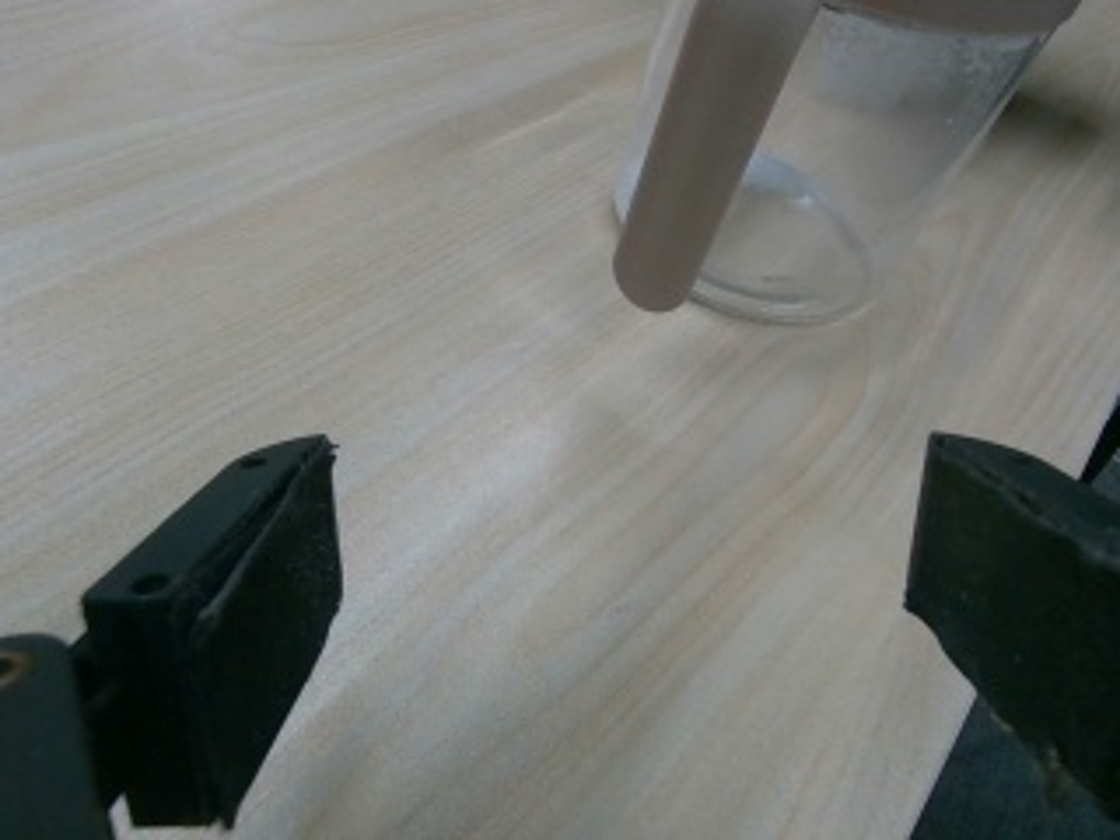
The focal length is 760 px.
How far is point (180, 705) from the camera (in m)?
0.062
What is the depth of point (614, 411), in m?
0.167
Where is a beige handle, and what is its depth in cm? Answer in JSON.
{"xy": [698, 155], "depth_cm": 13.0}
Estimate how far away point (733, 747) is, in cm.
12.6
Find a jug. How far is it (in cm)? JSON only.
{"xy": [820, 106], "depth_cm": 14.7}
